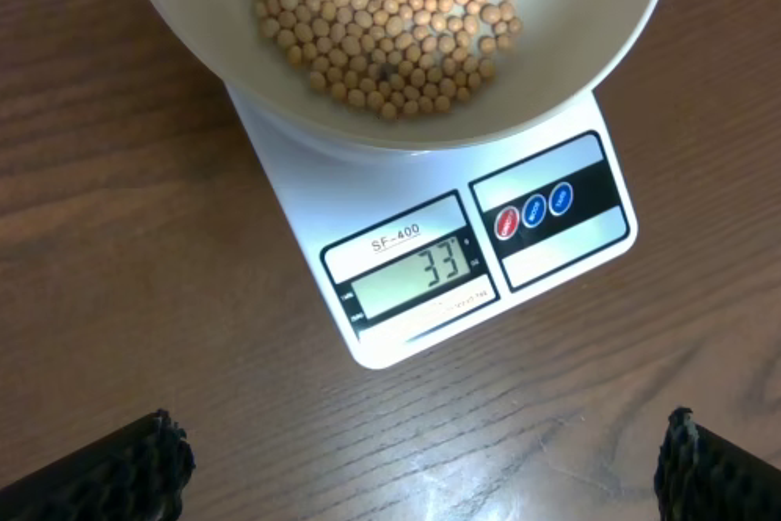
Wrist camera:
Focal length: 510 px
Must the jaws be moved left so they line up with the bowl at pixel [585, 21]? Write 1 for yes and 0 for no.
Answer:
0
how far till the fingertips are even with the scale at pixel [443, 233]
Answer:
Looks like 14.5 centimeters.
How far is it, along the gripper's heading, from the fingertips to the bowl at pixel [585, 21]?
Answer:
13.0 centimeters along the approach axis.
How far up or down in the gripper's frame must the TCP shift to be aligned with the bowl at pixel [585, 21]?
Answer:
Shift 7.2 centimeters up.
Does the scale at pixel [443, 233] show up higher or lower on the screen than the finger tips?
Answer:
The scale at pixel [443, 233] is higher in the photo.
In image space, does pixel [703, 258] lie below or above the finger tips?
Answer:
Pixel [703, 258] appears above the finger tips in the picture.
